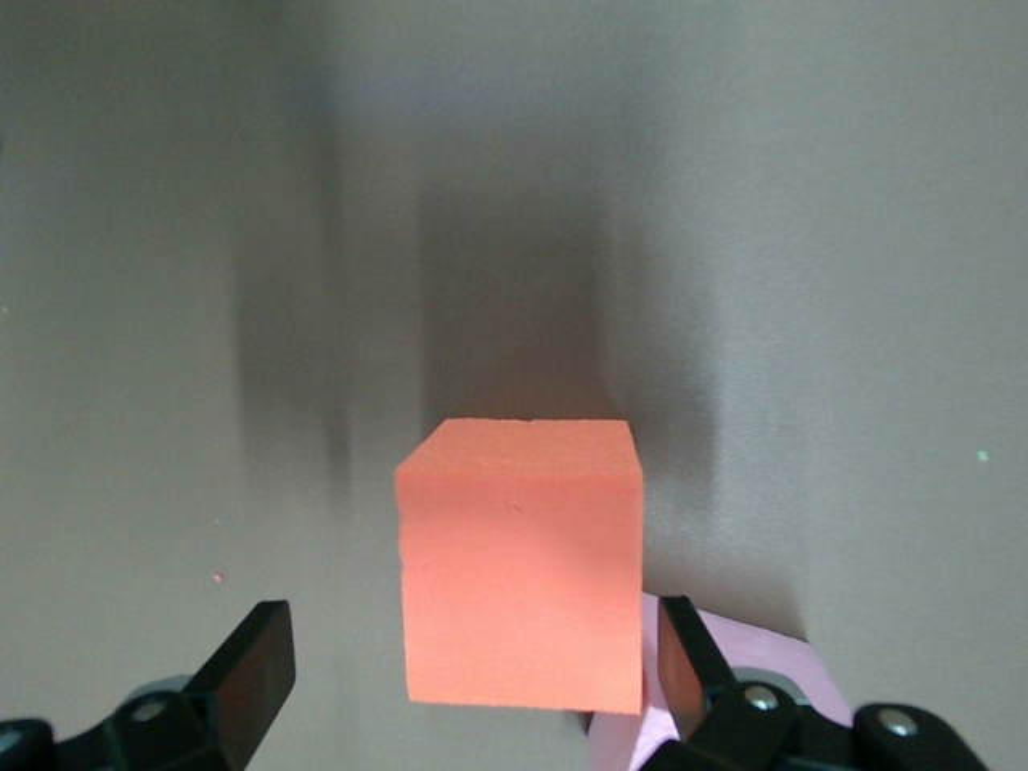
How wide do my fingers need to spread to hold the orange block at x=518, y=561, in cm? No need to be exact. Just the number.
6

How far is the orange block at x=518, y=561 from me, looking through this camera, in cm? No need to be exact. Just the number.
14

